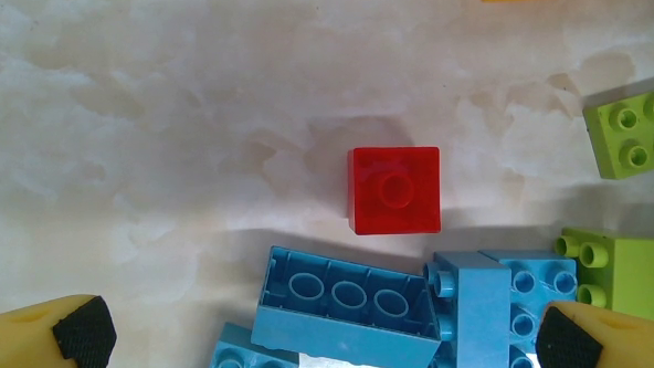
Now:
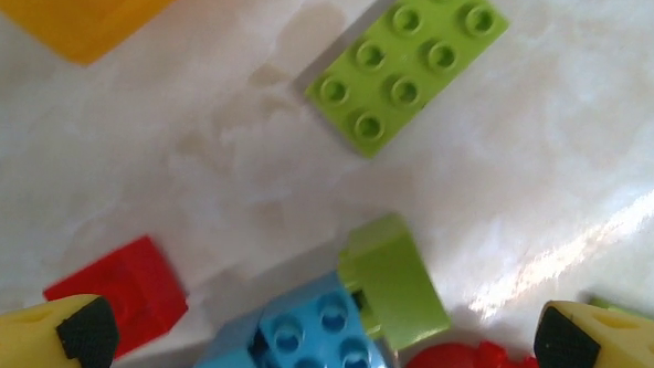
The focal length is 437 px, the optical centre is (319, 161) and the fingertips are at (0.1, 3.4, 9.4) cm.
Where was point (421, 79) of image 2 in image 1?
out of view
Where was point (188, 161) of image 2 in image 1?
[474, 111]
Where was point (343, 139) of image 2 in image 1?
[599, 156]
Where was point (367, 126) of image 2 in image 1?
[635, 155]
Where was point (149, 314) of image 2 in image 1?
[428, 211]
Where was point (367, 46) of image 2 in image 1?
out of view
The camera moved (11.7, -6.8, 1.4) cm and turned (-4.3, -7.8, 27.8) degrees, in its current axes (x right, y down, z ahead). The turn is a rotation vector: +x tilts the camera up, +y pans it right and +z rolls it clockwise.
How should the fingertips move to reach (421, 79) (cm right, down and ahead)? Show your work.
Same point in image 1: out of view, so can't triangulate
Depth by eye ≈ 14.1 cm
Right of the camera = (x − centre x) × depth / focal length = (421 − 319) × 14.1 / 437 = 3.3 cm
Down from the camera = (y − centre y) × depth / focal length = (79 − 161) × 14.1 / 437 = -2.6 cm
Offset = (right, down, depth) − fingertips = (3.3, -2.6, 14.1) − (0.1, 3.4, 9.4) = (3.2, -6.0, 4.7) cm
Between the fingers? no
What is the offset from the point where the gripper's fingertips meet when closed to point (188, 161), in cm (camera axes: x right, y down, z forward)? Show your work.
Same point in image 1: (474, 111)
Lens distortion: small
With the camera's turn undone = (474, 111) rotated by (4.3, 7.8, -27.8) degrees = (492, -12)
Disparity in x = 492 − 188 = 304 px
Pixels from centre = 492 − 319 = 173 px
Depth = (focal length × move right − pixels from centre × move ahead) / disparity = (437 × 11.7 − 173 × 1.4) / 304 = (5112.9 − 242.2) / 304 = 4870.7 / 304 = 16.0 cm
Right of the camera = (x − centre x) × depth / focal length = (188 − 319) × 16.0 / 437 = -4.8 cm
Down from the camera = (y − centre y) × depth / focal length = (161 − 161) × 16.0 / 437 = 0.0 cm
Offset = (right, down, depth) − fingertips = (-4.8, 0.0, 16.0) − (0.1, 3.4, 9.4) = (-4.9, -3.4, 6.6) cm
Between the fingers? no
